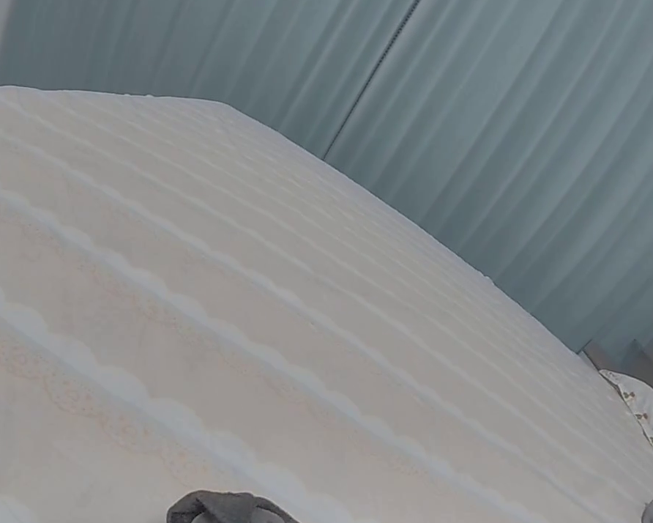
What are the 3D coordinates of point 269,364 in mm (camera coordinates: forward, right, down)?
(221, -33, 61)

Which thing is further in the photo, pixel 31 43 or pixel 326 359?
pixel 31 43

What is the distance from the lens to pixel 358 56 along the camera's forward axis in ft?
4.09

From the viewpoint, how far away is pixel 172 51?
1.30 m

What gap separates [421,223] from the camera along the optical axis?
1394 millimetres

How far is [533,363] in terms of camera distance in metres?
0.64

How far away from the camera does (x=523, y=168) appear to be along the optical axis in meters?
1.29

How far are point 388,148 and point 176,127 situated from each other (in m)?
0.90

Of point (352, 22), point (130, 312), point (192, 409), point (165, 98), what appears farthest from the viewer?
point (352, 22)

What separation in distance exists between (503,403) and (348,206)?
0.46 meters

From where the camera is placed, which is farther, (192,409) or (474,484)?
(474,484)

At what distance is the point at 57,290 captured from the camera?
167 mm

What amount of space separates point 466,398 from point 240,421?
0.26 meters

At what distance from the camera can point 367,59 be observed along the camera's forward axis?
1.25 meters

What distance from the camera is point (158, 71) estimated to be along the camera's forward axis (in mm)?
1336

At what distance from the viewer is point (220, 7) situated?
1.24m

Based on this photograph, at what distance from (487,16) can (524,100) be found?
29.6cm

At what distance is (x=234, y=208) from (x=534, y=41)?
50.69 inches

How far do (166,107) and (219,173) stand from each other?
1.042 feet

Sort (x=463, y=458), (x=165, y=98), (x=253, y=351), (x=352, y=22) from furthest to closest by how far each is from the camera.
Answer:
1. (x=352, y=22)
2. (x=165, y=98)
3. (x=463, y=458)
4. (x=253, y=351)

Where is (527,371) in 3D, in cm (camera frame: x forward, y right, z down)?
(56.7, 32.3, 16.1)

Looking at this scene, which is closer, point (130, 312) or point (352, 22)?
point (130, 312)

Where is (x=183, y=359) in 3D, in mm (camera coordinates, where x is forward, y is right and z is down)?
(183, -73, 50)
